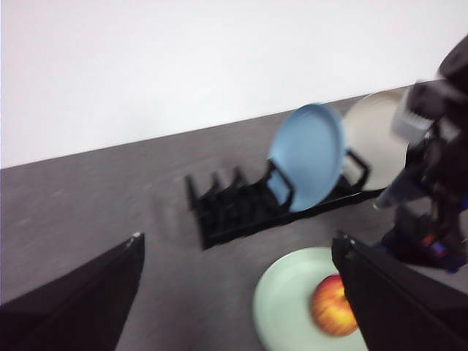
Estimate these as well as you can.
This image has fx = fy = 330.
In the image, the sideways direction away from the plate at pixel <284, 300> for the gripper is left.
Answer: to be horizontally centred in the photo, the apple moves left.
